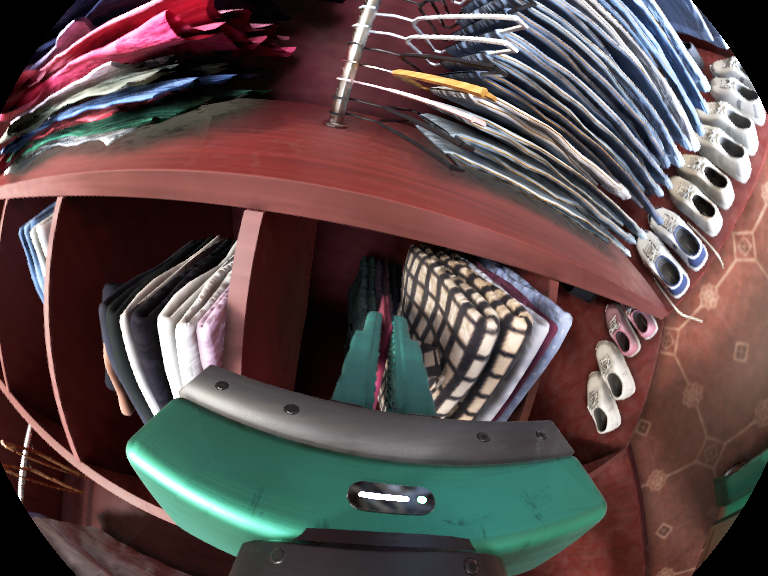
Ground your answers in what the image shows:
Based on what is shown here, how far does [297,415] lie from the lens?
6.2 cm

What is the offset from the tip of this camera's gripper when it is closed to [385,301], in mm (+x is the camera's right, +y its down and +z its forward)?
(1, -15, 112)

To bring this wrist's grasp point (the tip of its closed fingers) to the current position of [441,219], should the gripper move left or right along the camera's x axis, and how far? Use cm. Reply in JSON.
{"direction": "right", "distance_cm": 5.0}

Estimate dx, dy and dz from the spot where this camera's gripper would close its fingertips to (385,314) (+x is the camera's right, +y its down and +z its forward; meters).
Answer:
(0.000, -0.009, 0.019)

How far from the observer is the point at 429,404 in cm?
9.6

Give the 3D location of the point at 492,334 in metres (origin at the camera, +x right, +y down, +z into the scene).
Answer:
(0.093, 0.040, 0.201)

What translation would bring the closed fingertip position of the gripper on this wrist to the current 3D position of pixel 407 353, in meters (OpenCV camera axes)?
(0.012, 0.004, -0.067)

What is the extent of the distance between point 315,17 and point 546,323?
844mm

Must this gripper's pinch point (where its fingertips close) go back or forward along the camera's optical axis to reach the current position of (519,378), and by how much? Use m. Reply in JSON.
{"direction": "forward", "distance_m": 0.032}

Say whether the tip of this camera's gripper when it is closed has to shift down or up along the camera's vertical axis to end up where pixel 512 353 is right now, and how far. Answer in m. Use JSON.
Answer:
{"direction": "down", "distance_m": 0.031}

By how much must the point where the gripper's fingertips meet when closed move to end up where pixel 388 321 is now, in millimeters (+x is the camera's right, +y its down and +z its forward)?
(3, -6, -8)

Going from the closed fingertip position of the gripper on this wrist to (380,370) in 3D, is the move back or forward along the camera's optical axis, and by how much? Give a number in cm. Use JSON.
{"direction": "back", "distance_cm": 2.8}

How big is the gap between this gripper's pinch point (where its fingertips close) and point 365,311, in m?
0.501

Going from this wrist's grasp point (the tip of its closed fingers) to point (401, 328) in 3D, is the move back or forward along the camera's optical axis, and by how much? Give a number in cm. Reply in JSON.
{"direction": "back", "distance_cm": 3.0}

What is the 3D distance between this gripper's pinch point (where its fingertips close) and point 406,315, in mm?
163

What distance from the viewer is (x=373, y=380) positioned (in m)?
0.108

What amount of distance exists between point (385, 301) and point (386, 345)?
146mm

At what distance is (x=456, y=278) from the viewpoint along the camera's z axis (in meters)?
0.287

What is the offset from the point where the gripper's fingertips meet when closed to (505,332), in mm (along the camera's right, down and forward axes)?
(111, 9, 7)

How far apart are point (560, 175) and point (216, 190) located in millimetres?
481
